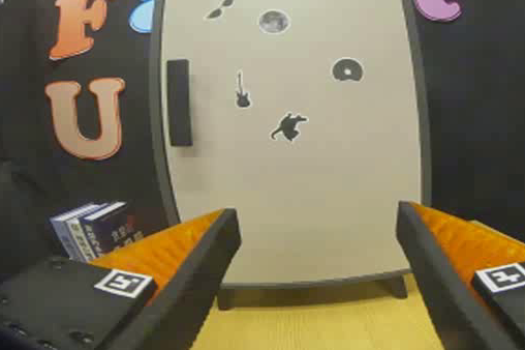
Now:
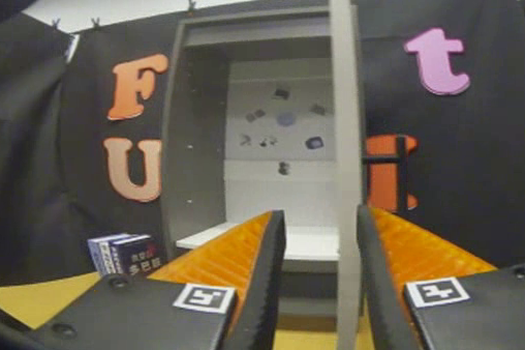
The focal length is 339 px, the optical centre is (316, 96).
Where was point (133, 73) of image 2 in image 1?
[80, 3]
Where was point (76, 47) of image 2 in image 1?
out of view
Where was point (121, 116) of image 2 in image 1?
[65, 54]
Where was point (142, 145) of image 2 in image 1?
[93, 86]
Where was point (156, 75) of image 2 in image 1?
[109, 2]
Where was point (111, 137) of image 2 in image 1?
[53, 81]
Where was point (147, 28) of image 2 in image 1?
out of view
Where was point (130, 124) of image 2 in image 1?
[77, 63]
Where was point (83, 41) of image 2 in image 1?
out of view
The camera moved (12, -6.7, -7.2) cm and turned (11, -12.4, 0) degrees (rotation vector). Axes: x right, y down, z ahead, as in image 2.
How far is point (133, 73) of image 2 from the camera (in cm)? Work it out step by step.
Match in image 1: (80, 3)
Lens distortion: too large to triangulate
Depth by eye ≈ 120.8 cm
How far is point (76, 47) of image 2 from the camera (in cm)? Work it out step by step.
Match in image 1: out of view, so can't triangulate
Depth by eye ≈ 131.1 cm
